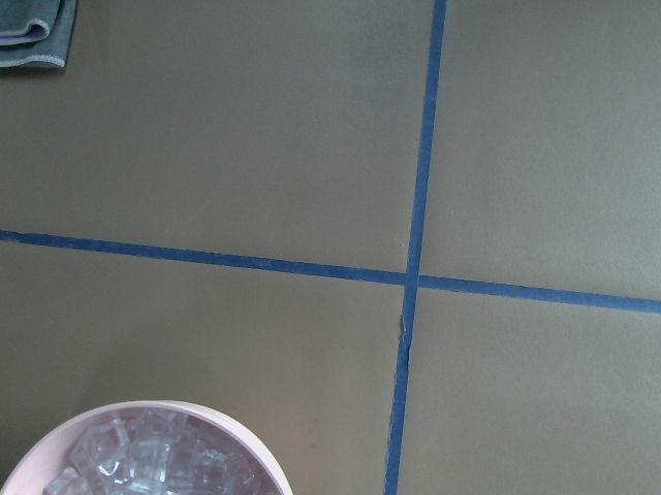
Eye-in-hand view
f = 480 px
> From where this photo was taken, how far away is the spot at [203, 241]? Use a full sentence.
The estimated depth of the spot at [203, 241] from the camera is 40.2 centimeters.
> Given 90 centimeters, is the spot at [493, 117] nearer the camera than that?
Yes.
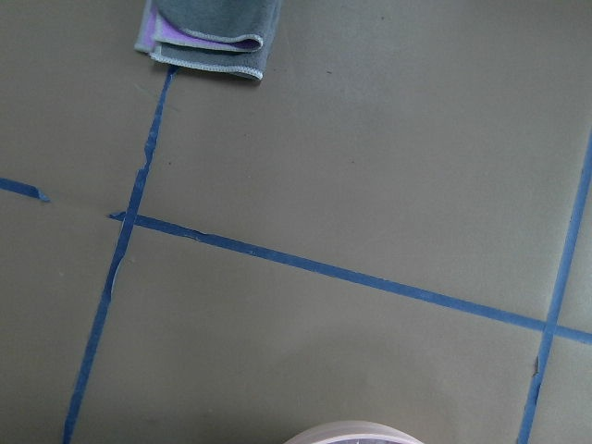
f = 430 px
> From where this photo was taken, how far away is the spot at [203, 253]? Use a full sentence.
The estimated depth of the spot at [203, 253] from the camera is 39.3 centimeters.
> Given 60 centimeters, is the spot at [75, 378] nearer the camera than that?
Yes.
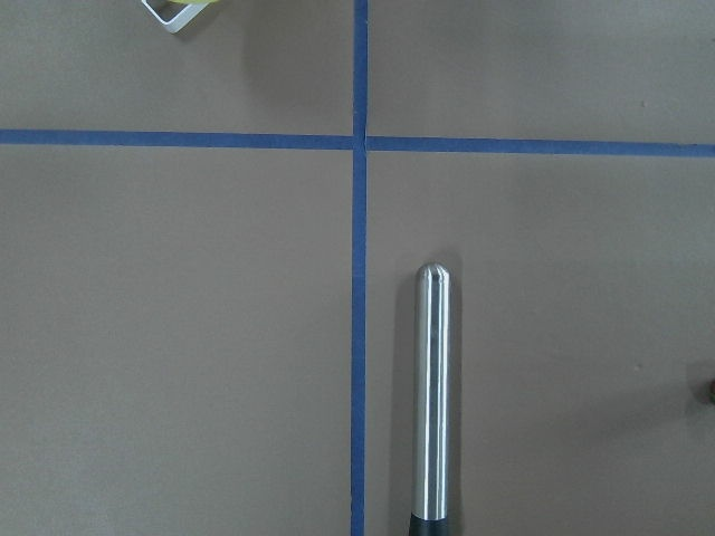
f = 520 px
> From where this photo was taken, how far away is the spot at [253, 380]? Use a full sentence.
The estimated depth of the spot at [253, 380] from the camera is 36.4 centimeters.
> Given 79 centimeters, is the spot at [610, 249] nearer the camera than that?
Yes.
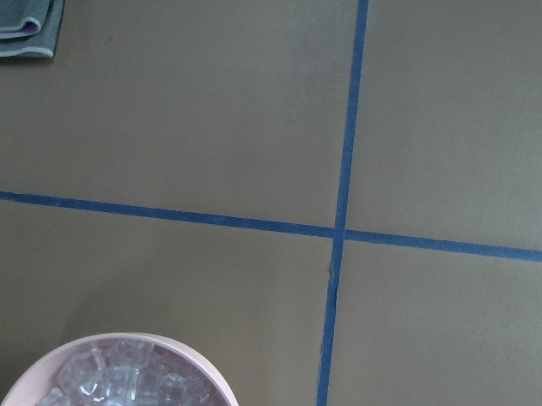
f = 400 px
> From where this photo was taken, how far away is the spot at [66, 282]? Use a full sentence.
The estimated depth of the spot at [66, 282] from the camera is 40.4 centimeters.
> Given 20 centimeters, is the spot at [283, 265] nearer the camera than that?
No.
